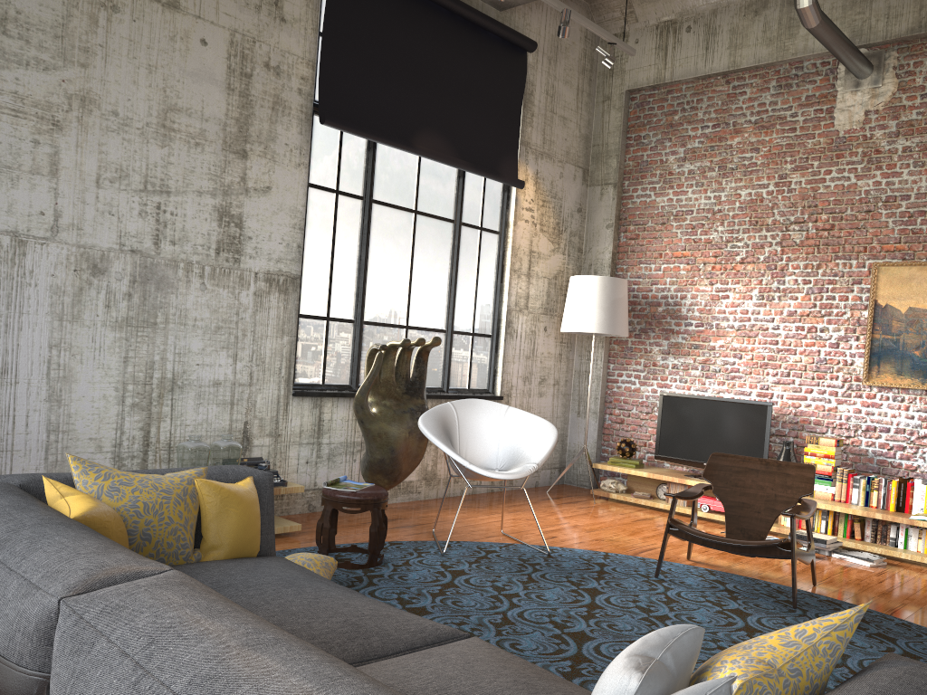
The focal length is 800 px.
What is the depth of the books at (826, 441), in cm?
702.9
